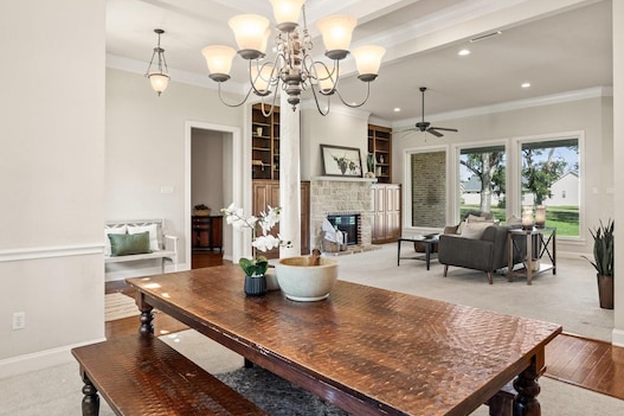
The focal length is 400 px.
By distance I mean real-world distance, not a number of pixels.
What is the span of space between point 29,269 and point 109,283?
105 inches

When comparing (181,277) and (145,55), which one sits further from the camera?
(145,55)

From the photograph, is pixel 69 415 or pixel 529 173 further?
pixel 529 173

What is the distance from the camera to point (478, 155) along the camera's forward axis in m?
8.72

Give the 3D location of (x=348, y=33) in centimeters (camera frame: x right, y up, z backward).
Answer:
(21, 100, -225)

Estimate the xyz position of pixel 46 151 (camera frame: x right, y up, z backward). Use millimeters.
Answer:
(-1812, 389, -2655)

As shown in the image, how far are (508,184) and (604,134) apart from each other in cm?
179

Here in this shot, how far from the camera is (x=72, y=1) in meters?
2.73

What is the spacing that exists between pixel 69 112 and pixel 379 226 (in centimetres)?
751

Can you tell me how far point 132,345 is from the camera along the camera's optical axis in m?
2.04

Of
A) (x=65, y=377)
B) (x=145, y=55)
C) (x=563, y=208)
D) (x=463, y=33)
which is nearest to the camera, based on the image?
(x=65, y=377)

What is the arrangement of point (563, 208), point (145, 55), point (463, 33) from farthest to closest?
point (563, 208)
point (145, 55)
point (463, 33)

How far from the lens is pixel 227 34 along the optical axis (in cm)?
438

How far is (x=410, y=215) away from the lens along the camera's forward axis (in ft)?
33.0

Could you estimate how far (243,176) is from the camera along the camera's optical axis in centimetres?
657

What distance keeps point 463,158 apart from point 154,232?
6.77 metres

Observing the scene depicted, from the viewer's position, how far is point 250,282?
1.96m

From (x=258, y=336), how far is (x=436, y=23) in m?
3.69

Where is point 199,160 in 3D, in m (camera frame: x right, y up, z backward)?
(-2.40, 1.01, -8.38)

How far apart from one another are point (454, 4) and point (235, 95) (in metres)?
3.81

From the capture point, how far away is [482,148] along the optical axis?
864 centimetres

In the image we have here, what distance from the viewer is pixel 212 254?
783cm

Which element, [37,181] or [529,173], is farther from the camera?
[529,173]
